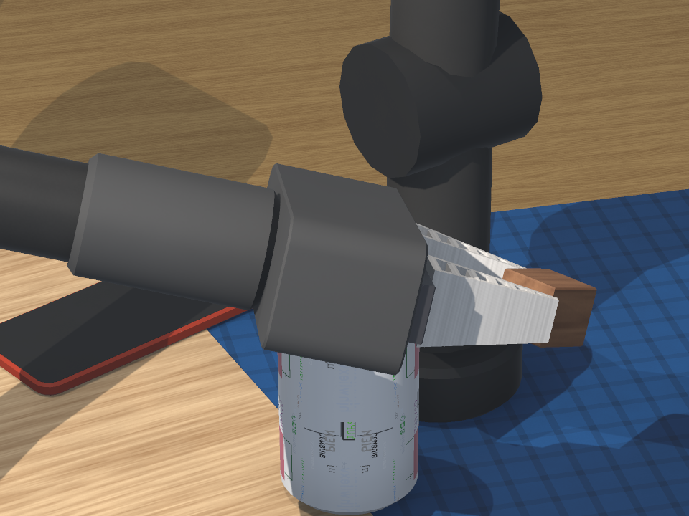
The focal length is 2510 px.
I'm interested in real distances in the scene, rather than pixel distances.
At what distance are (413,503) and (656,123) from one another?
2.158 meters

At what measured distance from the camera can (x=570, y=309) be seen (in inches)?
39.36

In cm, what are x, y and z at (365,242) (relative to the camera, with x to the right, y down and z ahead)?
(0.8, -0.6, 93.6)

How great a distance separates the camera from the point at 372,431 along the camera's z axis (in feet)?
4.179

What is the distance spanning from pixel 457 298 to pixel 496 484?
385mm

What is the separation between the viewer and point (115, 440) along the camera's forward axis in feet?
4.482

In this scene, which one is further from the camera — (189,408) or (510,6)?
(510,6)

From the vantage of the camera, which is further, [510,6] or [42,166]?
[510,6]

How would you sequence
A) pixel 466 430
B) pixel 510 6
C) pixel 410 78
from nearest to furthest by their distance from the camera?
pixel 410 78
pixel 466 430
pixel 510 6

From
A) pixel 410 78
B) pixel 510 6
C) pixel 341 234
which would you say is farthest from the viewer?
pixel 510 6

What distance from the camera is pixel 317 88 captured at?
3.516 m

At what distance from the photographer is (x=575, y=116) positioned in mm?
3435

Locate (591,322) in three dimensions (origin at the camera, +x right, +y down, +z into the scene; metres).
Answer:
(0.145, 0.038, 1.472)

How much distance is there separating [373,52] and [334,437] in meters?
0.200

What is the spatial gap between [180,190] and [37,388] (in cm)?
45.7

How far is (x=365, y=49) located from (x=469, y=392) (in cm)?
20.3

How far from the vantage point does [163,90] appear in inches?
138.32

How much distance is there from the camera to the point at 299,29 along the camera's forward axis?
3.688m

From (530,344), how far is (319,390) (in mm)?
224

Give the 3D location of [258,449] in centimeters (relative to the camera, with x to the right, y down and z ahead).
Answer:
(-4.7, 10.4, 135.8)

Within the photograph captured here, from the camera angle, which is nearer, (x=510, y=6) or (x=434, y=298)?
(x=434, y=298)

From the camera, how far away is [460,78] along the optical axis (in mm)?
1293

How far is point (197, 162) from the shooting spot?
10.912ft
